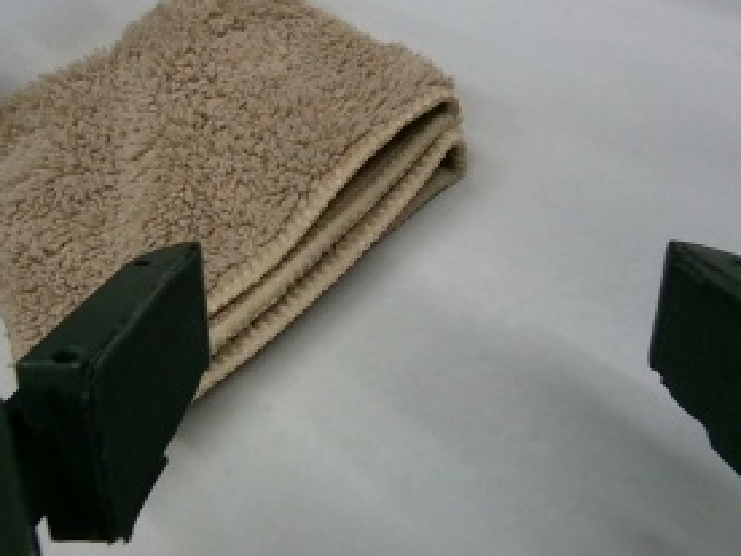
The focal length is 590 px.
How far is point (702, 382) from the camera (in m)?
0.08
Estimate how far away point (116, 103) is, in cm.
18.3
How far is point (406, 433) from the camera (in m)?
0.13
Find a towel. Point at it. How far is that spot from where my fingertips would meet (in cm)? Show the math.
Where the fingertips would meet: at (423, 267), depth: about 11.2 cm
Towel: at (251, 132), depth: about 16.4 cm
Ahead = object depth - fingertip depth = 16.4 - 11.2 = 5.2 cm
Right of the fingertips: about -4.4 cm
Down from the fingertips: about -3.5 cm
Distance = sqrt(ahead^2 + right^2 + down^2) = sqrt(5.2^2 + (-4.4)^2 + (-3.5)^2) = 7.7 cm
